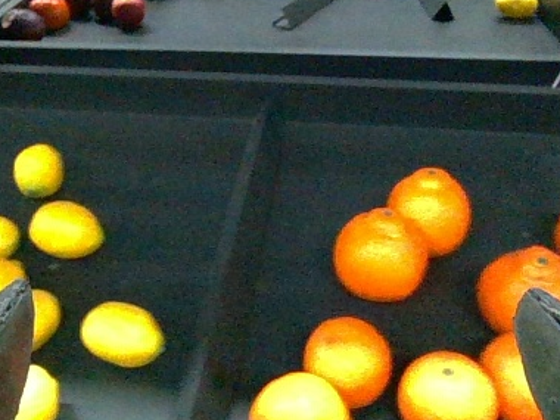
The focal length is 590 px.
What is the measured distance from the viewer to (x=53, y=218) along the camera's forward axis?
26.29 inches

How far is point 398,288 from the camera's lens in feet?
2.020

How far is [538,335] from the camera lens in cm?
9.9

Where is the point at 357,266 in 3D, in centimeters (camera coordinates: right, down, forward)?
(7.8, 5.7, 61.9)

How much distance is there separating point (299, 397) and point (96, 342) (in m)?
0.200

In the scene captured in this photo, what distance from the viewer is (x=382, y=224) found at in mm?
631

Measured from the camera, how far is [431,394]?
486mm

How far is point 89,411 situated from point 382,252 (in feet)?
1.049

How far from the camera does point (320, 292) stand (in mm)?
662

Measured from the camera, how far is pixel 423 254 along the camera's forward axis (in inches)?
24.87

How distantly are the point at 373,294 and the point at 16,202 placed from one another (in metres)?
0.486

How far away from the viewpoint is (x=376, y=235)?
62.1cm

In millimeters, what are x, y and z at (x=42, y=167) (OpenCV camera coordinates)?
(-318, -57, 758)

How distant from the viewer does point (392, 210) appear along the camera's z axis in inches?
26.90

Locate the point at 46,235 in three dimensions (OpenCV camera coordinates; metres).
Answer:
(-0.272, 0.029, 0.664)
